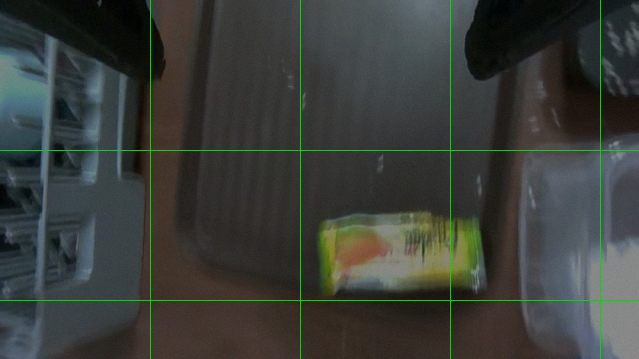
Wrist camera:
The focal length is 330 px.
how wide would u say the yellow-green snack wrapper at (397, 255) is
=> From the image, the width of the yellow-green snack wrapper at (397, 255) is estimated at 0.068 metres.
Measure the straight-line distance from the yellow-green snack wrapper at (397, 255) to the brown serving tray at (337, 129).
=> From the yellow-green snack wrapper at (397, 255) to the brown serving tray at (337, 129) it is 0.124 metres.
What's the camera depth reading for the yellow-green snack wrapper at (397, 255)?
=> In this image, the depth of the yellow-green snack wrapper at (397, 255) is roughly 0.276 metres.
